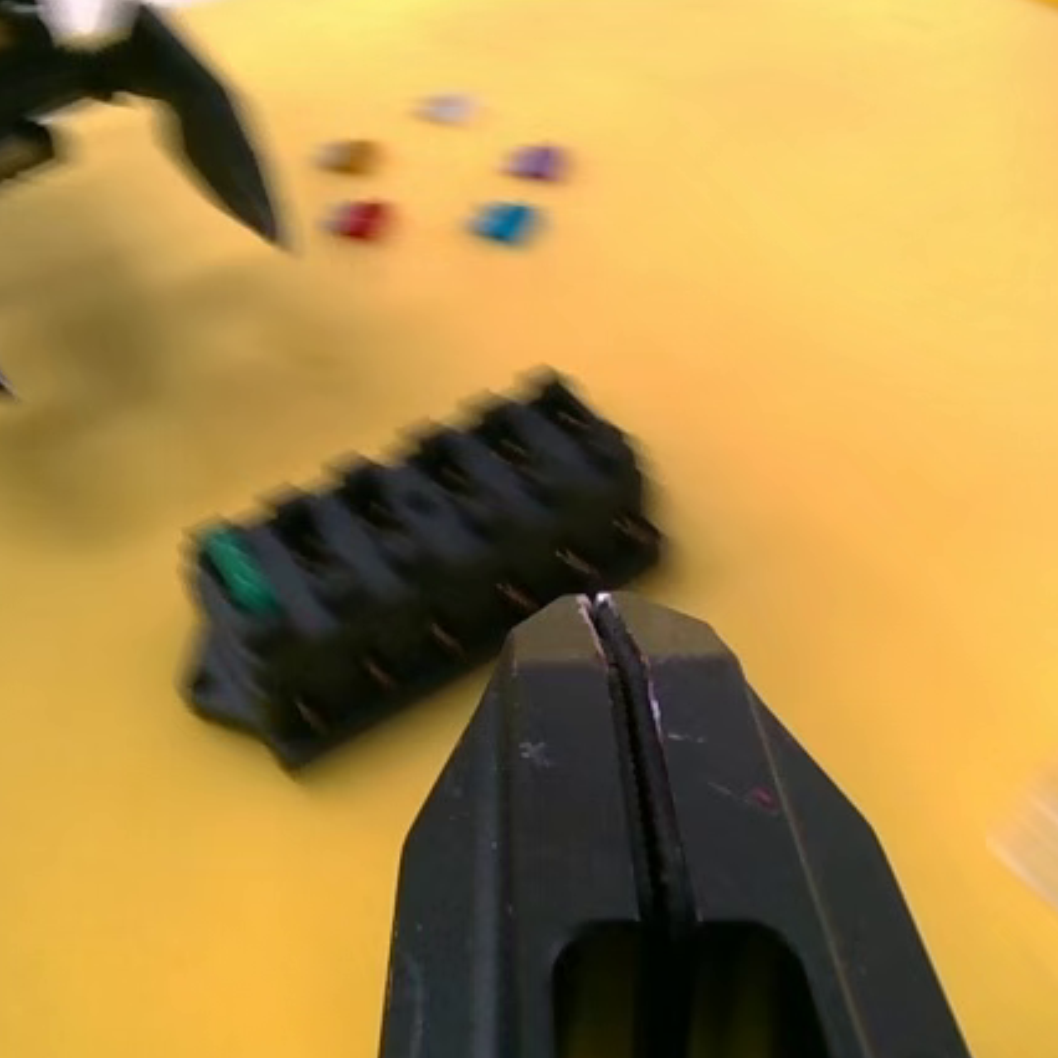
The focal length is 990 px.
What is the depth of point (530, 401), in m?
0.21
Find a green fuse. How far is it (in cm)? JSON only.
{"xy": [229, 557], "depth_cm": 18.4}
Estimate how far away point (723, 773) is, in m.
0.07
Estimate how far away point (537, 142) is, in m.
0.35
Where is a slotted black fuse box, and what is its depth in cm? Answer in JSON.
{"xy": [373, 587], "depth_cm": 18.0}
